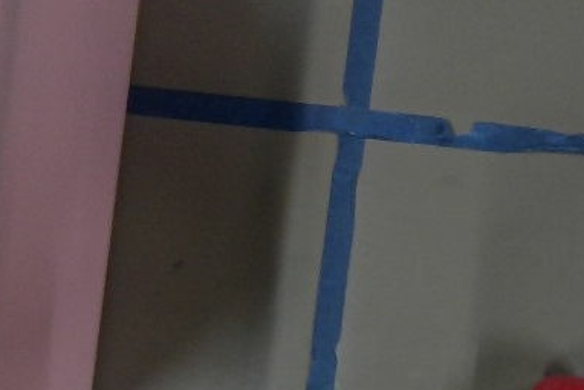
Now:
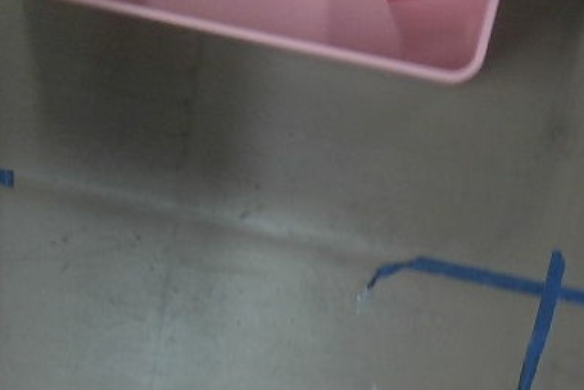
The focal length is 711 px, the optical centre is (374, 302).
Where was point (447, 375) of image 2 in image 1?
out of view
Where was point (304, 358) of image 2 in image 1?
out of view
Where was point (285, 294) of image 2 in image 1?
out of view
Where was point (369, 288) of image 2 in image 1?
out of view
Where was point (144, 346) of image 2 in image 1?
out of view
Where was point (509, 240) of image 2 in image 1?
out of view
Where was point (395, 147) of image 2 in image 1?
out of view
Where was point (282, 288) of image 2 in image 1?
out of view
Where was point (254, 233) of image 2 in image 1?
out of view
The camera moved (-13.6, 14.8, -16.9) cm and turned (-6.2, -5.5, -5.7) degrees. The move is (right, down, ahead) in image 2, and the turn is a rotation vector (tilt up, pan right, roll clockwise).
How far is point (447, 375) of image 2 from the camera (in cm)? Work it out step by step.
Match in image 1: out of view, so can't triangulate
Depth ≈ 47.3 cm
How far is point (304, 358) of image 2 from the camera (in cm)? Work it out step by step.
Match in image 1: out of view, so can't triangulate
Depth ≈ 48.4 cm
